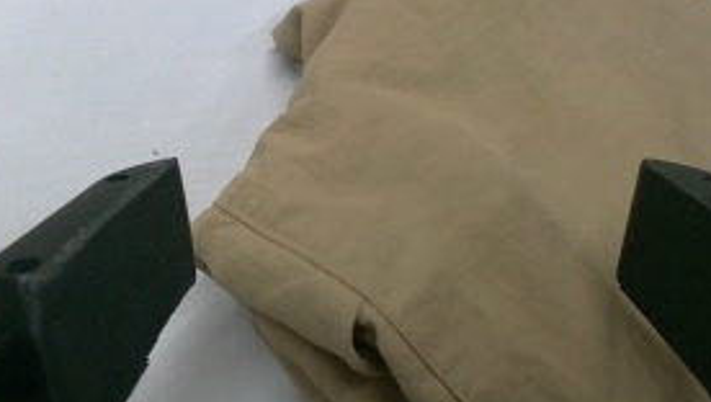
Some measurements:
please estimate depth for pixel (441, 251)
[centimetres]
9.6
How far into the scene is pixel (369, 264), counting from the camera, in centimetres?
9.5
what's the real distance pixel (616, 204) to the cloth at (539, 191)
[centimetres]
1.6
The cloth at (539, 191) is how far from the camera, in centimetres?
10.4
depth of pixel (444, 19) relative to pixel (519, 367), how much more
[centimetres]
3.6
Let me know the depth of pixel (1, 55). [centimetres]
15.5
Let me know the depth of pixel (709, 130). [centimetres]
11.9
